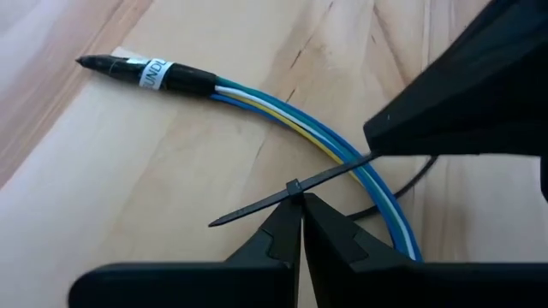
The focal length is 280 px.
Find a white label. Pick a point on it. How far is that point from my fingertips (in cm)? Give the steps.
Where the fingertips would meet: pixel (302, 205), depth ≈ 11.0 cm
White label: pixel (157, 68), depth ≈ 14.5 cm
Forward = object depth - fingertip depth = 14.5 - 11.0 = 3.5 cm
Right of the fingertips ≈ -7.3 cm
Down from the fingertips ≈ -6.6 cm
Straight-line distance = sqrt(forward^2 + right^2 + down^2) = sqrt(3.5^2 + (-7.3)^2 + (-6.6)^2) = 10.4 cm
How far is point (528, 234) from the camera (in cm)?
17.5
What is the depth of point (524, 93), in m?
0.09
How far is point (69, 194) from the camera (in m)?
0.12
